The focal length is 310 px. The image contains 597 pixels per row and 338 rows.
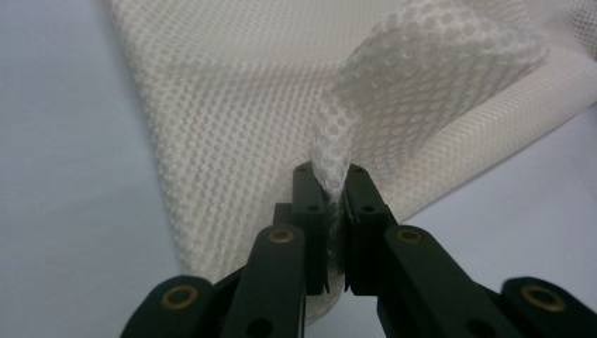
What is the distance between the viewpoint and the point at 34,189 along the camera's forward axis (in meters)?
0.107

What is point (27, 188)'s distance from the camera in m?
0.106

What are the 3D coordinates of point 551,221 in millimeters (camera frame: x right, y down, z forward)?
(189, 40, 225)

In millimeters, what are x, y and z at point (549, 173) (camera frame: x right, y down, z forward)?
(206, 5, 246)

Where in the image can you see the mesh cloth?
(394, 92)

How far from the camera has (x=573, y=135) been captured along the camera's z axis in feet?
0.929

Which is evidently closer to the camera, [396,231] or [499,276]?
[396,231]

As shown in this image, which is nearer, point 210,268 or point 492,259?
point 210,268

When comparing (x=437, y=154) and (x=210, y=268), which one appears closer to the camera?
(x=210, y=268)

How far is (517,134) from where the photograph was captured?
22.2cm

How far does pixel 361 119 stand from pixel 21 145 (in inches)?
4.82

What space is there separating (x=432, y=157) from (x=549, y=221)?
5.11 inches

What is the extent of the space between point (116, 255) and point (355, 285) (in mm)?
87

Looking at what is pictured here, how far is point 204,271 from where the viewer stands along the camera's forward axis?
0.097 meters

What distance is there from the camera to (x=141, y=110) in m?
0.115

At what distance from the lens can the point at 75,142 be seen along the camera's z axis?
11.7 centimetres

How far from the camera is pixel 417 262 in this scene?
0.063 metres

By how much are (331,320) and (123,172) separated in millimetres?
107
